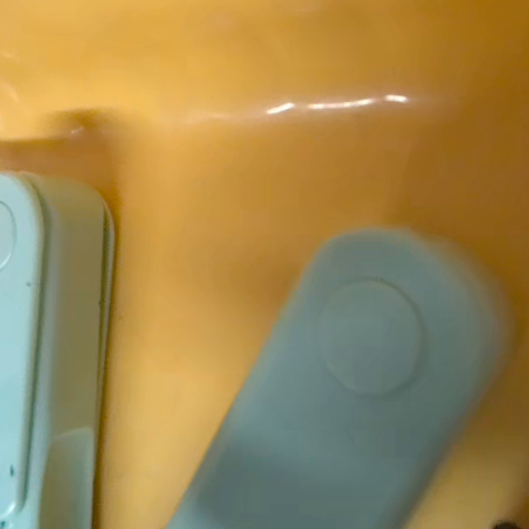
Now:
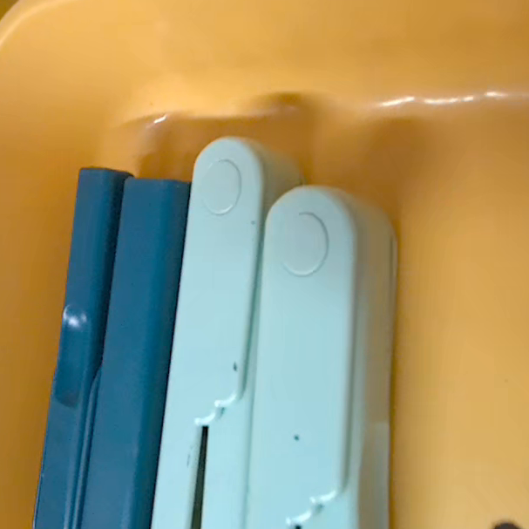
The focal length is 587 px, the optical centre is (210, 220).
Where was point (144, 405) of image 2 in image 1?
out of view
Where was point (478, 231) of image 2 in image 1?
[293, 275]
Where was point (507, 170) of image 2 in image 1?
[319, 198]
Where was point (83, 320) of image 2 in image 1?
out of view
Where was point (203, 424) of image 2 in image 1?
out of view
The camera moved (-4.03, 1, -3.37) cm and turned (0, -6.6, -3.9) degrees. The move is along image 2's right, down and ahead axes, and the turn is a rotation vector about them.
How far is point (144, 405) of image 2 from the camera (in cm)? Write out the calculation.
Same point in image 1: out of view, so can't triangulate
Estimated depth ≈ 19.1 cm
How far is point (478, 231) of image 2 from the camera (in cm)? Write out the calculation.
Same point in image 1: (293, 275)
Lens distortion: small
Without the rotation = (293, 275) rotated by (0, 6.6, 3.9) degrees = (359, 284)
Shift in x = 359 − 478 = -119 px
Pixels from centre = 359 − 210 = 149 px
Depth = (focal length × move right − pixels from centre × move ahead) / shift = (587 × (-4.03) − 149 × (-3.37)) / (-119) = (-2365.61 − (-502.13)) / (-119) = -1863.48 / (-119) = 15.7 cm
